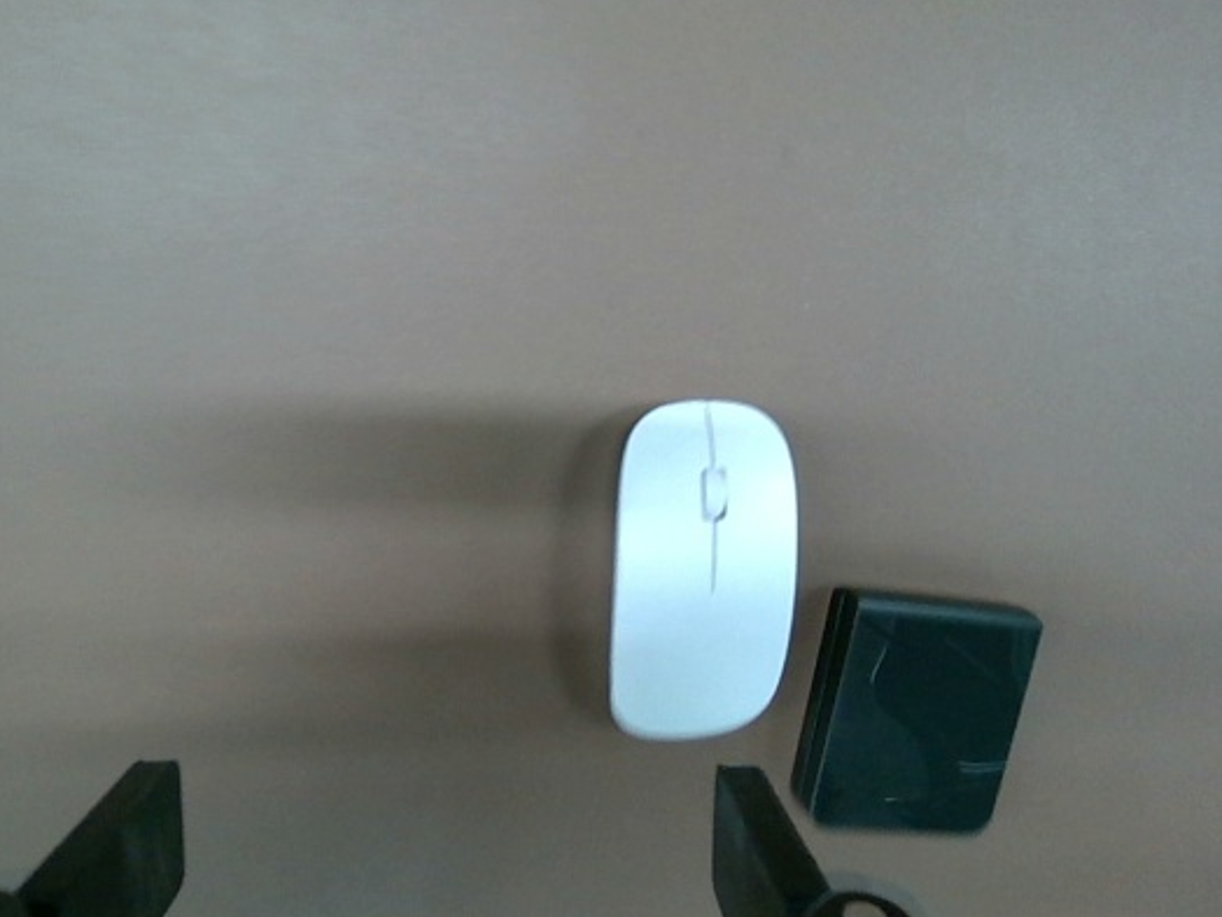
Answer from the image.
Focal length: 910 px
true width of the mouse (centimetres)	5.8
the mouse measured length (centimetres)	11.2
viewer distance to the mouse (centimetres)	27.8
